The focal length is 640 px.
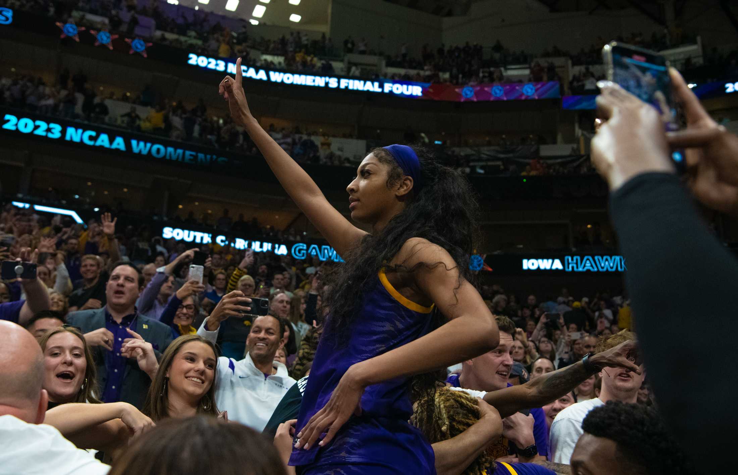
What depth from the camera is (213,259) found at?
34.7 feet

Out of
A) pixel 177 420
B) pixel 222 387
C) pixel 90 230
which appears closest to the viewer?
pixel 177 420

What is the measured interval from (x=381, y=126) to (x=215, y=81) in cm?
666

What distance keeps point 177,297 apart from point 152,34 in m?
20.3

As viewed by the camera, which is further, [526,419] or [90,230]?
[90,230]

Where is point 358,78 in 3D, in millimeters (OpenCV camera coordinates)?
(-382, -5740, 23016)

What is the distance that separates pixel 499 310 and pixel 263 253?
8051mm

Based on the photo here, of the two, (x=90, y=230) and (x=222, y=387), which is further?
(x=90, y=230)

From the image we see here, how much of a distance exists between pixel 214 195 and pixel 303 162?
13.6ft

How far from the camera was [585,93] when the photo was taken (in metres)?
22.7

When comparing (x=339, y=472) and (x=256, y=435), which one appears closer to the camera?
(x=256, y=435)

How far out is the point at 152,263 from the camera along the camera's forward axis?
338 inches

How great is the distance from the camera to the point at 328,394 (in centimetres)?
164

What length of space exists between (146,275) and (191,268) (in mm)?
3345

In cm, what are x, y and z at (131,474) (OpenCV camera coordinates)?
(-31, 30, 82)

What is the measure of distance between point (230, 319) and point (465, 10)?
26194 millimetres

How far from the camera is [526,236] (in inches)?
963

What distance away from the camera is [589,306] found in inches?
613

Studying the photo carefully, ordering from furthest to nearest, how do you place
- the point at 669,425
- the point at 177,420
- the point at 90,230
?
1. the point at 90,230
2. the point at 177,420
3. the point at 669,425

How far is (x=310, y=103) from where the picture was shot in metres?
24.5

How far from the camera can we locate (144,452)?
84cm

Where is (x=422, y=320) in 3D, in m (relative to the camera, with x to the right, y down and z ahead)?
(0.15, 0.23, 1.74)

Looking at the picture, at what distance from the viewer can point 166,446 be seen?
32.9 inches
